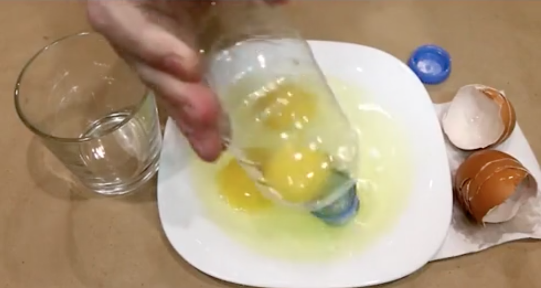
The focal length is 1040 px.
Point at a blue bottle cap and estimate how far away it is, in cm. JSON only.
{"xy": [340, 209], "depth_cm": 60.1}
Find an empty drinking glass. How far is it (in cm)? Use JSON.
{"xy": [91, 113], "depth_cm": 66.9}
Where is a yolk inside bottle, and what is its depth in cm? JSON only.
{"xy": [297, 172], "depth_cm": 57.0}
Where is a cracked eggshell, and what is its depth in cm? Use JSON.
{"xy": [493, 186], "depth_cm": 59.2}
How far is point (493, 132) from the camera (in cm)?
63.8
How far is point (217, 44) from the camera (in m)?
0.614
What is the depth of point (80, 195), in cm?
64.9
